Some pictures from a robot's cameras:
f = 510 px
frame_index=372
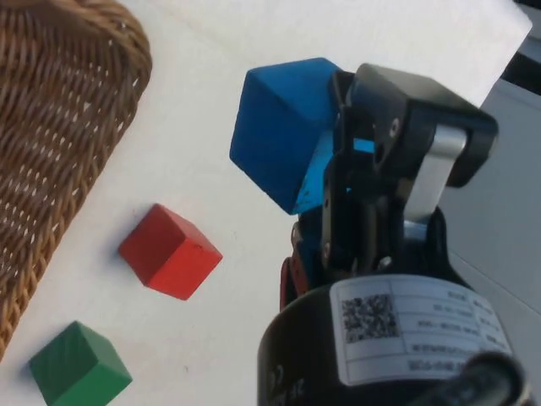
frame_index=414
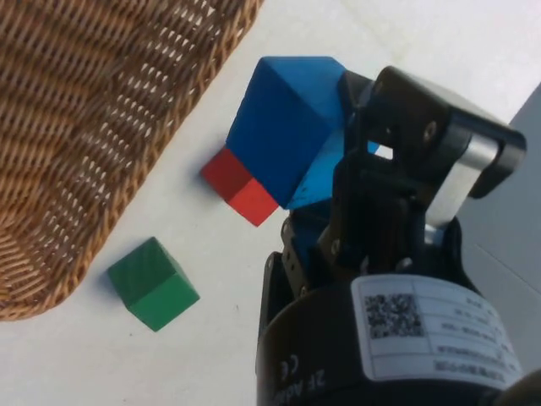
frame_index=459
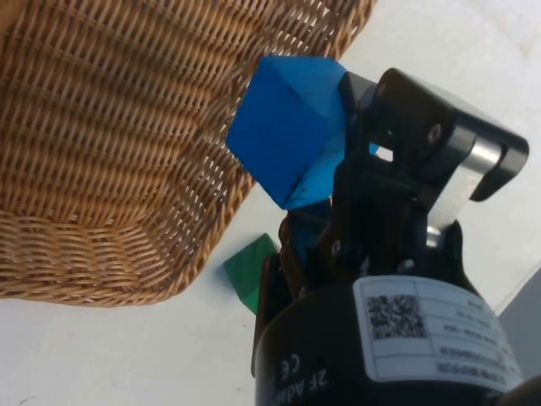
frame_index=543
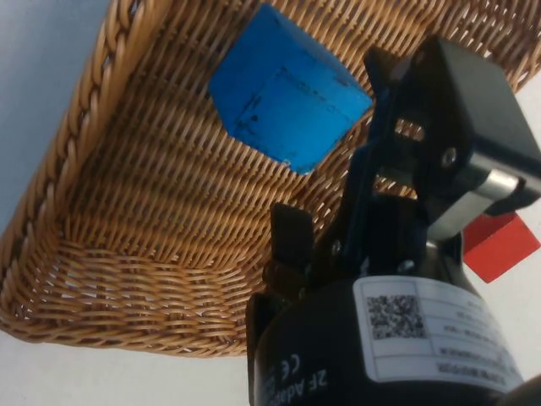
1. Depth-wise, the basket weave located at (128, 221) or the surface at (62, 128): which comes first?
the surface at (62, 128)
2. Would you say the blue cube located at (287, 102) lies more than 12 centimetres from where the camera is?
yes
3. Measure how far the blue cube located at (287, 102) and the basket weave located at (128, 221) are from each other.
14 centimetres
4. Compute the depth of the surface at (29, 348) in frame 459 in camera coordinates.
45 centimetres
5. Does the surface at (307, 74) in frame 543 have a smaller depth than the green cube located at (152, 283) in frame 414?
yes
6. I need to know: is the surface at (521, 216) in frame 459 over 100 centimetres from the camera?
no
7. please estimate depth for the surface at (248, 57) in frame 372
38 centimetres
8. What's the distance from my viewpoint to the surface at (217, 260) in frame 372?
41 centimetres
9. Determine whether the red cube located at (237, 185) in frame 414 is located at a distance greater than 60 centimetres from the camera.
no
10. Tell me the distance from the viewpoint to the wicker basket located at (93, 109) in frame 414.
33 centimetres
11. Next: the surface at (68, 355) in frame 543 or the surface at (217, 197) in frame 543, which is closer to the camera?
the surface at (217, 197) in frame 543
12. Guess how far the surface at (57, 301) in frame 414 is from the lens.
36 centimetres
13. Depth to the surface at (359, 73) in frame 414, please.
47 centimetres
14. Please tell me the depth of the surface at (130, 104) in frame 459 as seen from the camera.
33 centimetres
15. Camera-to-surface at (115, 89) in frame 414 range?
33 centimetres
